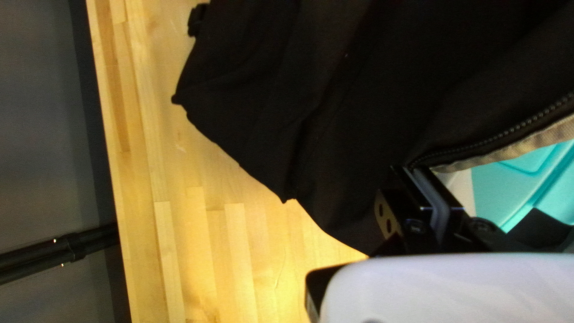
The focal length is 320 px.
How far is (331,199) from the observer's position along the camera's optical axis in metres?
0.239

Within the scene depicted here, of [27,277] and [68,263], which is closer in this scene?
[27,277]

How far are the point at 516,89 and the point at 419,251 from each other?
8.1 cm

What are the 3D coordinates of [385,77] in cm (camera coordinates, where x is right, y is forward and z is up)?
(7.0, 21.9, 6.3)

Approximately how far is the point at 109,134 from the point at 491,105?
1.552 ft

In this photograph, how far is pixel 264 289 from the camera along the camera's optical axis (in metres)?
0.389

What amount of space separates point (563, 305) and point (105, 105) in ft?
1.696

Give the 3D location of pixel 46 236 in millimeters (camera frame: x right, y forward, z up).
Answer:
(-400, 530, -116)

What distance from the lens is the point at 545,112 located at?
116 mm

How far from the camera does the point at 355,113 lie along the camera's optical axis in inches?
9.02

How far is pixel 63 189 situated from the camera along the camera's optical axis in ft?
1.836

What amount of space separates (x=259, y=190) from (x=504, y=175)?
0.249m

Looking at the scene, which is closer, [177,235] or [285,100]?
[285,100]

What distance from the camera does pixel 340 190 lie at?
0.770 feet

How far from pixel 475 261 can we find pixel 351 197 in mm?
151

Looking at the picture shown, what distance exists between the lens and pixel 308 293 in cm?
9.9

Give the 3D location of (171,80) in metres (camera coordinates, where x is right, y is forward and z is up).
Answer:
(-0.149, 0.413, 0.113)

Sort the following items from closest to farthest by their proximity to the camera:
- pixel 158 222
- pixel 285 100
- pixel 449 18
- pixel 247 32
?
1. pixel 449 18
2. pixel 285 100
3. pixel 247 32
4. pixel 158 222

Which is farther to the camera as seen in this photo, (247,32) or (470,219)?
(247,32)

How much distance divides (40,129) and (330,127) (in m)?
0.536

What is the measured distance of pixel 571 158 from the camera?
0.622 ft

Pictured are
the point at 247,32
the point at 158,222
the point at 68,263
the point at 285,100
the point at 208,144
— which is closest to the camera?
the point at 285,100

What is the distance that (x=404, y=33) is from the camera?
21.1 centimetres
